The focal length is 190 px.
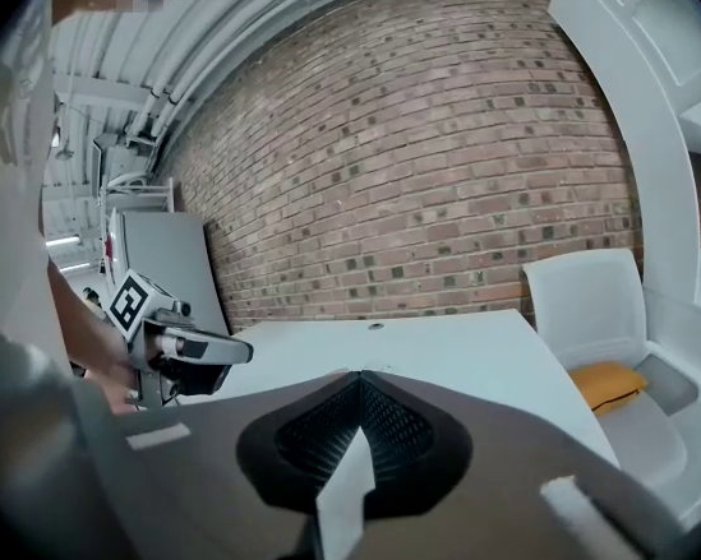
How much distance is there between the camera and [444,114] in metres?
0.492

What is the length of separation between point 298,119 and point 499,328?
1.127 m

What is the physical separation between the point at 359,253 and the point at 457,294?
0.393 m

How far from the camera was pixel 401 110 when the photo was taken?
0.548 metres

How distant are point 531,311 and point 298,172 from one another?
1.078 meters

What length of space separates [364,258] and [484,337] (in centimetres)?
48.6

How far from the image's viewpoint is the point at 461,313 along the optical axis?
61.7 centimetres

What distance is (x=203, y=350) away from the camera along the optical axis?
0.172 metres

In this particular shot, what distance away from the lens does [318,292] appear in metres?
0.861

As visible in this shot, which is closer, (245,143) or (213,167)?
(245,143)

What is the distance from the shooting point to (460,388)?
0.960 ft

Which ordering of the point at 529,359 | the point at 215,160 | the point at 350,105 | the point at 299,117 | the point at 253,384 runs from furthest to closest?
the point at 215,160 > the point at 299,117 > the point at 350,105 > the point at 253,384 > the point at 529,359

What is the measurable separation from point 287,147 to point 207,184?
0.772m

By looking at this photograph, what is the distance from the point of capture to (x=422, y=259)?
64.2 centimetres

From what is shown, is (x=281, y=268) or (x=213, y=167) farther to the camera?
(x=213, y=167)

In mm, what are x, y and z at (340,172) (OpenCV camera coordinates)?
(-44, -421, 699)

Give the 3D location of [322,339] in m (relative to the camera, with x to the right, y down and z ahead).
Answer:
(-0.101, 0.213, 0.666)

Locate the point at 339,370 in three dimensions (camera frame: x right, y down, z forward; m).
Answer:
(-0.031, 0.227, 0.455)

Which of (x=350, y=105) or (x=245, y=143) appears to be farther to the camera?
(x=245, y=143)

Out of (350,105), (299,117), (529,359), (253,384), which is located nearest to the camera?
(529,359)

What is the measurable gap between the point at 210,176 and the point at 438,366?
1.613 m

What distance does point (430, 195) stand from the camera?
583 mm

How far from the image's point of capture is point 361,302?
778mm
